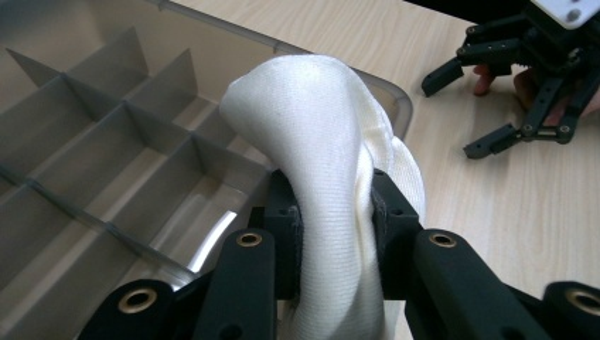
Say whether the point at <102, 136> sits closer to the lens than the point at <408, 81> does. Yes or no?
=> Yes.
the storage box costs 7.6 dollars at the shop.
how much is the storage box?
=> 7.6 dollars
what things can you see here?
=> there's a folded cloth in a black gripper, a divided plastic box, and another black gripper with part of a hand behind it.
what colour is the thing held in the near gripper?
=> it's white.
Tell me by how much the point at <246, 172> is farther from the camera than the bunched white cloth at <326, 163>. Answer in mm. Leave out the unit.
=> 125
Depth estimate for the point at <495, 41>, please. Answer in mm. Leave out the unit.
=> 280
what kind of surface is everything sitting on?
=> a light wood-grain tabletop
